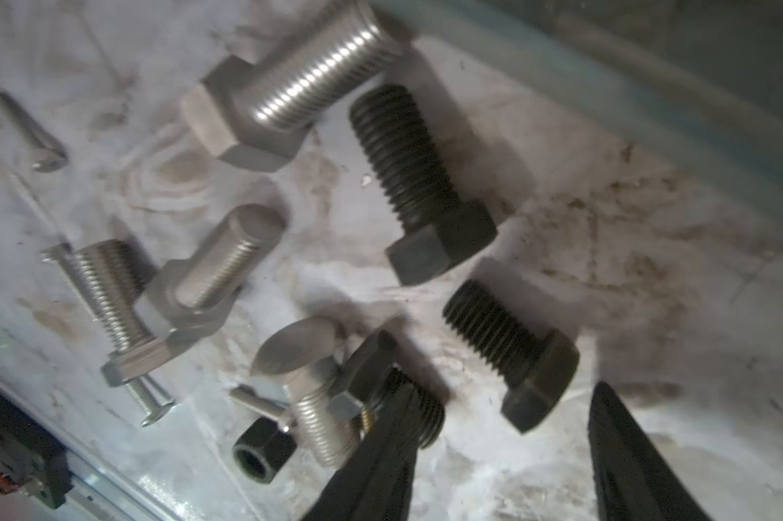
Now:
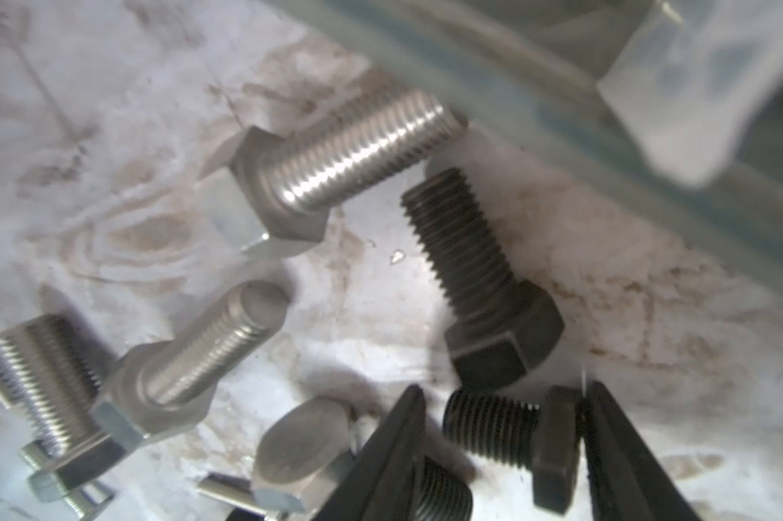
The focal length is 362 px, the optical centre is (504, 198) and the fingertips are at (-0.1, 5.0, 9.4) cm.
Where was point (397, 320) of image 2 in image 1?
[371, 242]
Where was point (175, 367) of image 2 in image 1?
[195, 275]
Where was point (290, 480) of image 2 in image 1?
[279, 373]
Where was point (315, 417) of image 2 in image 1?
[308, 329]
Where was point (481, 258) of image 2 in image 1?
[417, 161]
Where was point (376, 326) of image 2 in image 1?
[355, 248]
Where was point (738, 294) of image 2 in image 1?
[681, 208]
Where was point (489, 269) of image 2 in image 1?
[425, 173]
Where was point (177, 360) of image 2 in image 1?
[196, 269]
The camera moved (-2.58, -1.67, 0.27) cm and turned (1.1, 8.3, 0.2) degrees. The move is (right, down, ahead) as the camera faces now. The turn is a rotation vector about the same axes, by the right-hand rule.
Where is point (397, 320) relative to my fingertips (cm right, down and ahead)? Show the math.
In image 1: (371, 242)
Lens distortion: small
Without the rotation = (371, 242) rotated by (-1.1, -8.3, -0.2) degrees = (307, 253)
Disparity in x = 307 - 397 = -90 px
Pixels from centre = 307 - 504 = -197 px
Depth = (focal length × move right - pixels from centre × move ahead) / disparity = (362 × (-2.58) - (-197) × 0.27) / (-90) = (-933.96 - (-53.19)) / (-90) = -880.77 / (-90) = 9.8 cm
Right of the camera ≈ -2.9 cm
Down from the camera ≈ 3.1 cm
Offset = (right, down, depth) - fingertips = (-2.9, 3.1, 9.8) - (-0.1, 5.0, 9.4) = (-2.8, -1.9, 0.4) cm
Would the fingertips close on that exact spot? maybe
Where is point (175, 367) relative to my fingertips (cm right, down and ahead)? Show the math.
In image 1: (195, 275)
Lens distortion: small
Without the rotation = (195, 275) rotated by (-1.1, -8.3, -0.2) degrees = (89, 296)
Disparity in x = 89 - 175 = -86 px
Pixels from centre = 89 - 504 = -415 px
Depth = (focal length × move right - pixels from centre × move ahead) / disparity = (362 × (-2.58) - (-415) × 0.27) / (-86) = (-933.96 - (-112.05)) / (-86) = -821.91 / (-86) = 9.6 cm
Right of the camera ≈ -8.7 cm
Down from the camera ≈ 4.2 cm
Offset = (right, down, depth) - fingertips = (-8.7, 4.2, 9.6) - (-0.1, 5.0, 9.4) = (-8.6, -0.8, 0.2) cm
Would the fingertips close on that exact spot? no
